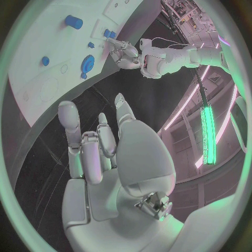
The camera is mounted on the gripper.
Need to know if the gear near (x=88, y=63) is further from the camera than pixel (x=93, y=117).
no
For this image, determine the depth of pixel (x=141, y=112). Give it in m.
about 1.151 m
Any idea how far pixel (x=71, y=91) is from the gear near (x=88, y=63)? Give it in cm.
about 11.8 cm
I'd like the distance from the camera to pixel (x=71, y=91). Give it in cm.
about 23.4 cm
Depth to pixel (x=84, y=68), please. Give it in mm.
about 195 mm
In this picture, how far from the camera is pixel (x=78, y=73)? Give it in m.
about 0.199 m
